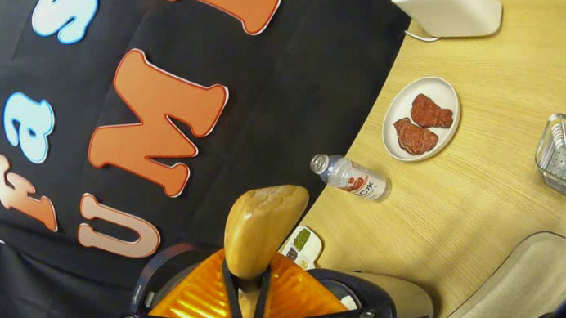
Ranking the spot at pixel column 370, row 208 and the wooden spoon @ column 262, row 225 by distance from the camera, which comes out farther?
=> the spot at pixel column 370, row 208
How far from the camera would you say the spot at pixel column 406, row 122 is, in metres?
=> 0.555 metres
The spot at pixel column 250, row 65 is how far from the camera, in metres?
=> 0.620 metres
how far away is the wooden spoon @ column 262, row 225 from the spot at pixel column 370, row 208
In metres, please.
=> 0.539 metres
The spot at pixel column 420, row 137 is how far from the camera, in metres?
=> 0.504 metres
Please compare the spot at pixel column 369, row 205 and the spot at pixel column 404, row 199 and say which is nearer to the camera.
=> the spot at pixel column 404, row 199
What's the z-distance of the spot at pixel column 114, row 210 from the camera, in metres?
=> 0.691 metres
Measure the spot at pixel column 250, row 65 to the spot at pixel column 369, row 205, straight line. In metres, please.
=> 0.489 metres
